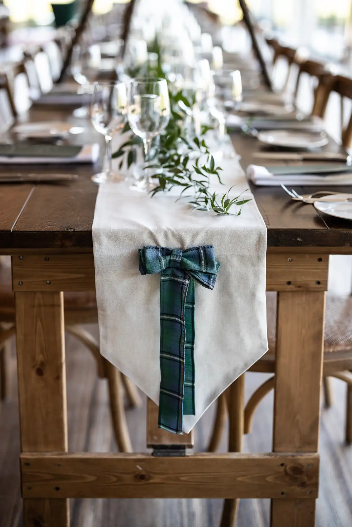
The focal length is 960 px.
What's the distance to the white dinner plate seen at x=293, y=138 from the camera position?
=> 2.43 m.
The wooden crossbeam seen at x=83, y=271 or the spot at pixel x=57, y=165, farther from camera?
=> The spot at pixel x=57, y=165.
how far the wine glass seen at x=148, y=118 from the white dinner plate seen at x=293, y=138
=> 0.63 m.
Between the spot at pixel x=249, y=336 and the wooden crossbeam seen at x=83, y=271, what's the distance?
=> 0.33 m.
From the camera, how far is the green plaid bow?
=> 1.77 m.
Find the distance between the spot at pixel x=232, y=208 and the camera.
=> 1.82 m.
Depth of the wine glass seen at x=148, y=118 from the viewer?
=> 1.90 m.
